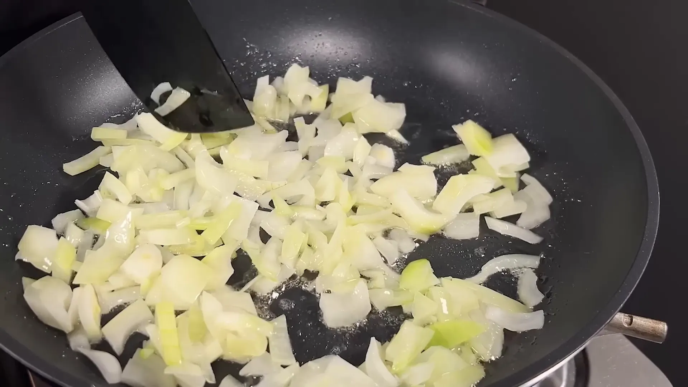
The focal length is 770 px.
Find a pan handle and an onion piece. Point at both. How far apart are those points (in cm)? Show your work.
Pan handle: pixel (637, 327), depth ≈ 30.6 cm
Onion piece: pixel (486, 295), depth ≈ 32.5 cm
Gap across the image ≈ 5.8 cm
Depth gap = 32.5 − 30.6 = 1.9 cm
Total distance = √(gap across the image² + depth gap²) = √(5.8² + 1.9²) = 6.1 cm
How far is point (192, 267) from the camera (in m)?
0.32
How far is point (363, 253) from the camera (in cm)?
33.4
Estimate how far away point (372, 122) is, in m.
0.40
